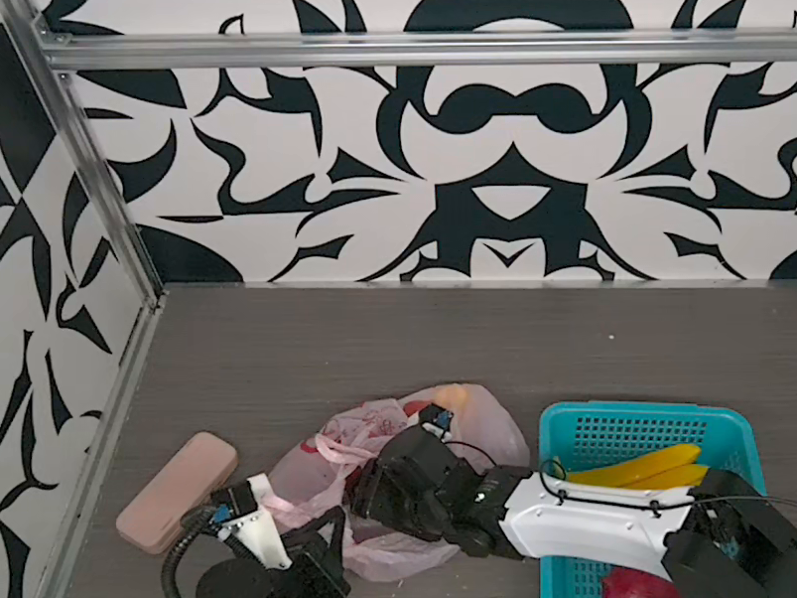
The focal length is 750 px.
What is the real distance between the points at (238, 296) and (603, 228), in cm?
62.3
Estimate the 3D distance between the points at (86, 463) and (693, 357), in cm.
91.6
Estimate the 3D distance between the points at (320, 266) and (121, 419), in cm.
39.0
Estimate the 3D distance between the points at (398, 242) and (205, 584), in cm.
72.7
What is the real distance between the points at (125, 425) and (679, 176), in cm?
90.5
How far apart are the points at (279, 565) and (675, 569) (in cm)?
37.0
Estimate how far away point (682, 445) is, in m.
0.98
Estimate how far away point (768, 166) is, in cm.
112.8
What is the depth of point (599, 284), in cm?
128.9
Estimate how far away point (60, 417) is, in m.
1.03
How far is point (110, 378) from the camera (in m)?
1.19
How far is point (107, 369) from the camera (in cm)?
118.6
